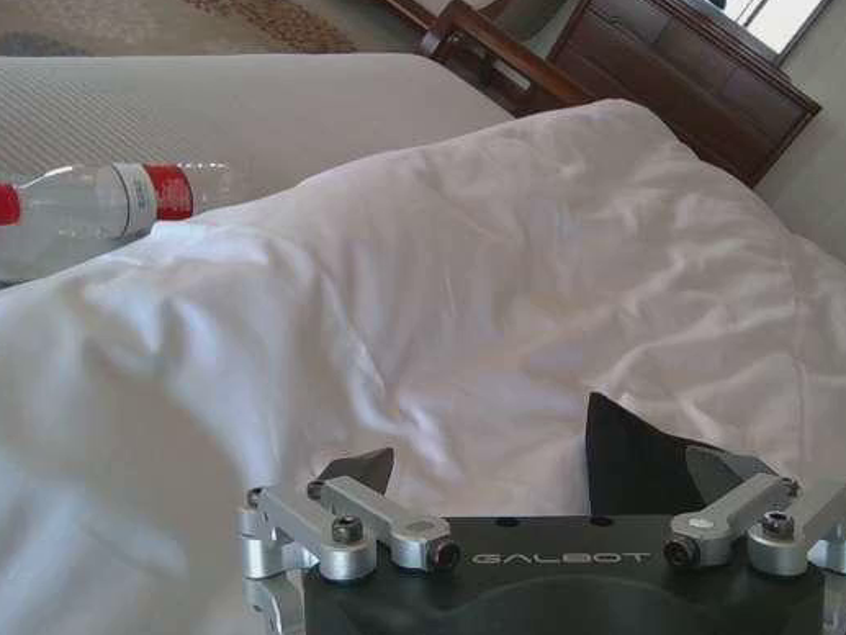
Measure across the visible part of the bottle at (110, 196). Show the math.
True span ≈ 6.1 cm
Edges: (110, 166), (110, 238)
Span in pixels = 238 - 166 = 72 px
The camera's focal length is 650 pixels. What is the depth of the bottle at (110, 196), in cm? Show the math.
Distance from the camera = focal length × true span / span in pixels = 650 × 6.1 / 72 = 55.1 cm
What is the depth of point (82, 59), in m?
0.780
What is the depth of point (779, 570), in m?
0.125
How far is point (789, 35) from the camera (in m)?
3.081
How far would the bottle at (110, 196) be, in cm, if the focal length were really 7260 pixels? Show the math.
Distance from the camera = focal length × true span / span in pixels = 7260 × 6.1 / 72 = 615.1 cm
